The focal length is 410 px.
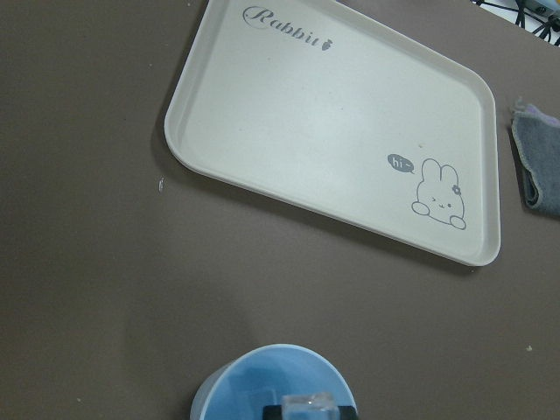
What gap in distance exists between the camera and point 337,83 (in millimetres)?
373

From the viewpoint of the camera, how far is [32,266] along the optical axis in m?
0.238

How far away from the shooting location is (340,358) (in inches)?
11.35

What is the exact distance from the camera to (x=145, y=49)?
314 mm

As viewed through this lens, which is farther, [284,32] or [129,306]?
[284,32]

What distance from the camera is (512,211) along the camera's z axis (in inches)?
15.89

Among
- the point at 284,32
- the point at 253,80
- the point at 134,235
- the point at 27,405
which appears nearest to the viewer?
the point at 27,405

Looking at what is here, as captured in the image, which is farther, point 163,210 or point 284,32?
point 284,32

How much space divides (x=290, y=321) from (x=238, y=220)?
0.265ft

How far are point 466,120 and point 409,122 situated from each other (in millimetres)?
77

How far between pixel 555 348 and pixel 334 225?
0.776ft

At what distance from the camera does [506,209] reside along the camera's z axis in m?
0.401

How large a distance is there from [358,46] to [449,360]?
29.6 centimetres

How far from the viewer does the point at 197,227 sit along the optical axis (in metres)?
0.282

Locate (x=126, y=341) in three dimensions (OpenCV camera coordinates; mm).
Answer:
(-92, 77, 243)

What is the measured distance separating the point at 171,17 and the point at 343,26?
6.61 inches

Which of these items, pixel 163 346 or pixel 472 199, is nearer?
pixel 163 346

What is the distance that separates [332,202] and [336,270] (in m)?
0.056

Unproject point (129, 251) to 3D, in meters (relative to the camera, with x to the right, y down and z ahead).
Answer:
(-0.097, 0.025, 0.261)

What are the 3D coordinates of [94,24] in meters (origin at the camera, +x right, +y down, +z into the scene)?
(-0.140, -0.142, 0.305)

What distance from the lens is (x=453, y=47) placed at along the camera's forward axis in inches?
17.99

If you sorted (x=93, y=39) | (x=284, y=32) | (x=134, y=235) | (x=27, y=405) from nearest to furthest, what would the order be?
(x=27, y=405)
(x=134, y=235)
(x=93, y=39)
(x=284, y=32)

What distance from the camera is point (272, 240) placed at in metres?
0.300
